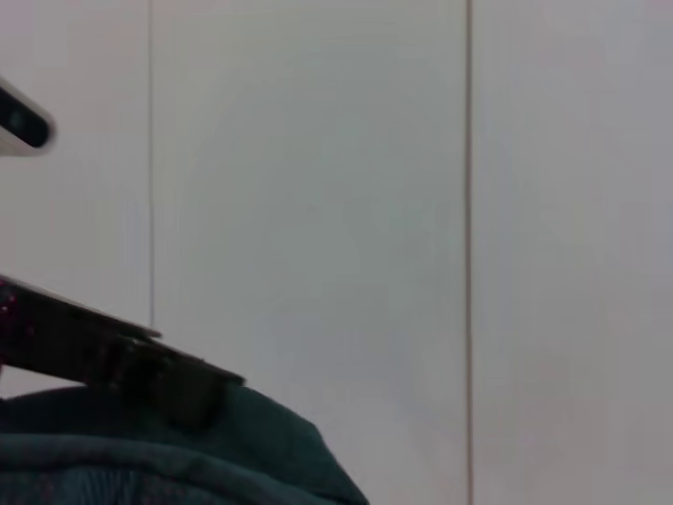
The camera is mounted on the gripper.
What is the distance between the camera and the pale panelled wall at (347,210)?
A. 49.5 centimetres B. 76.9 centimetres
A
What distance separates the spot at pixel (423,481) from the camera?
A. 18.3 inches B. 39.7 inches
A
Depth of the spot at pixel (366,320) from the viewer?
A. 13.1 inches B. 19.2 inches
B
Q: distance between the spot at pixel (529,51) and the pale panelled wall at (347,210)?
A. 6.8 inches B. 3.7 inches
A
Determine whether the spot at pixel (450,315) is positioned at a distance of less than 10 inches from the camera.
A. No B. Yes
A
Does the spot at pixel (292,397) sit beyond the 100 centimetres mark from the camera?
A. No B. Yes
A
